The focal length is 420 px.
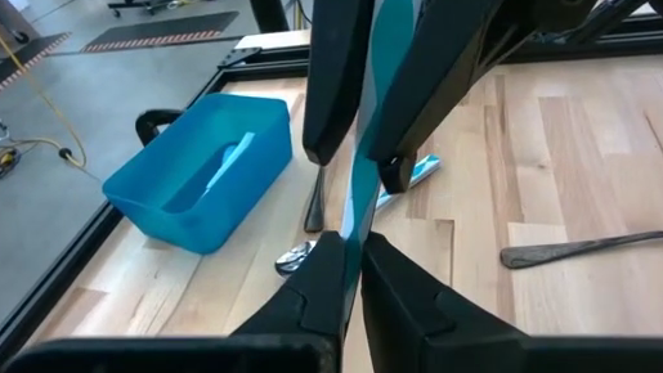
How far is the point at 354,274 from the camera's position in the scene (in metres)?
0.092

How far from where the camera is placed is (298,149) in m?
0.497

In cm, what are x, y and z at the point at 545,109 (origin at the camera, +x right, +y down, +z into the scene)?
(23.6, -8.5, 46.7)

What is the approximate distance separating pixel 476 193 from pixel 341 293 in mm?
350

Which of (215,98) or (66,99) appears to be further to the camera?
(66,99)

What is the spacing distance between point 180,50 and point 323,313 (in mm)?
3366

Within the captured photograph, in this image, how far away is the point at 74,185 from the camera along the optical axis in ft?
6.715

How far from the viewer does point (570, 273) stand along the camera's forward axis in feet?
1.048

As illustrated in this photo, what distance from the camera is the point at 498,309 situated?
30.9cm

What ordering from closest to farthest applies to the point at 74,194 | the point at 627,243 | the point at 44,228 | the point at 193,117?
the point at 627,243, the point at 193,117, the point at 44,228, the point at 74,194

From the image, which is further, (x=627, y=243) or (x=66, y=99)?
(x=66, y=99)

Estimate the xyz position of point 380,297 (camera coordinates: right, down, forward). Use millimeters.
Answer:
(9, 21, 79)

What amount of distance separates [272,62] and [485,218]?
44.8cm

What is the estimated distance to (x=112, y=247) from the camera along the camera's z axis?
432 millimetres

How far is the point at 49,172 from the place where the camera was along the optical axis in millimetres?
2179

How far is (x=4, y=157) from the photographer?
7.599ft

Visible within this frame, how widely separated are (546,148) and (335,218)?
0.222 meters

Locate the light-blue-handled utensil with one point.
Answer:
[364, 161]
